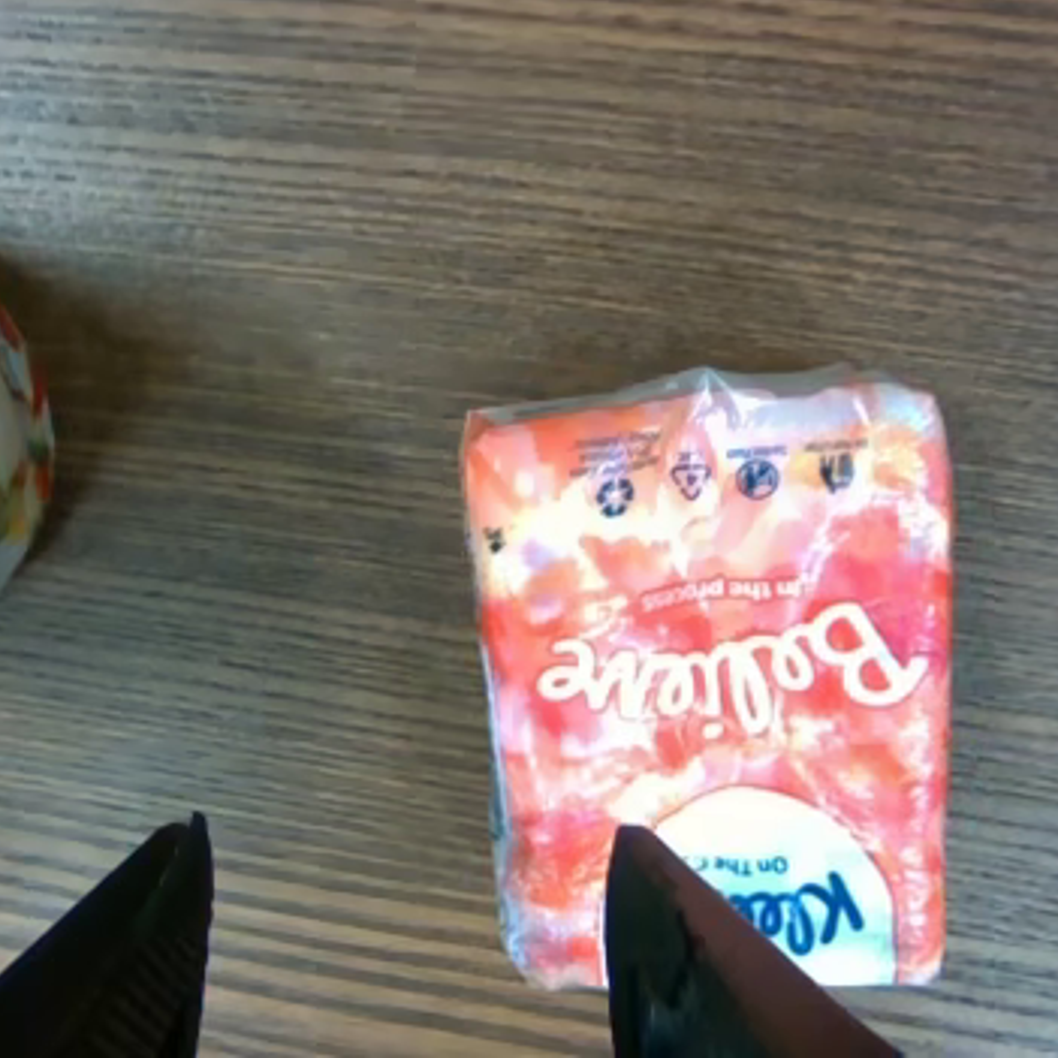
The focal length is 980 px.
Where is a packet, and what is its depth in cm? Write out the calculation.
Pixel: (712, 504)
Opposite edges: (485, 680), (946, 675)
Apparent span = sqrt((946 - 485)^2 + (680 - 675)^2) = 461 px
True span: about 5.3 cm
Depth = focal length * true span / apparent span = 980 * 5.3 / 461 = 11.3 cm
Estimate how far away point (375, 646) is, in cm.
14.7
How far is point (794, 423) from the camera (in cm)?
10.8
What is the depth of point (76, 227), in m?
0.141
